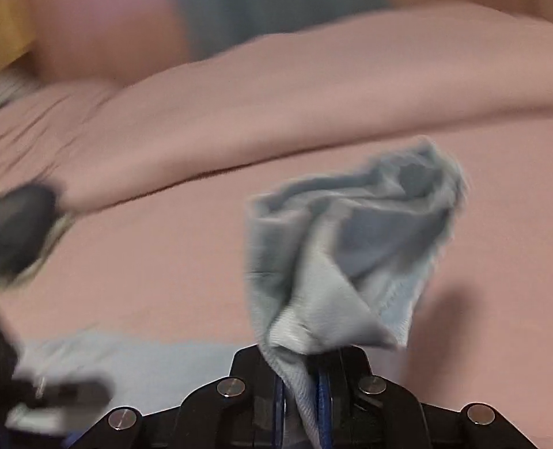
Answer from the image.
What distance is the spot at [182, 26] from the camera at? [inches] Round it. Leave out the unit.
45
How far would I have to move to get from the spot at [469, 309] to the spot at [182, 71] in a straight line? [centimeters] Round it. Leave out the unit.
109
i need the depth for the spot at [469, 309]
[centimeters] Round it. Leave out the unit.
25
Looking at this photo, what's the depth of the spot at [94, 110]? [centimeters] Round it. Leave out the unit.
104
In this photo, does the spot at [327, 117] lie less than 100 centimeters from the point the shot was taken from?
Yes.
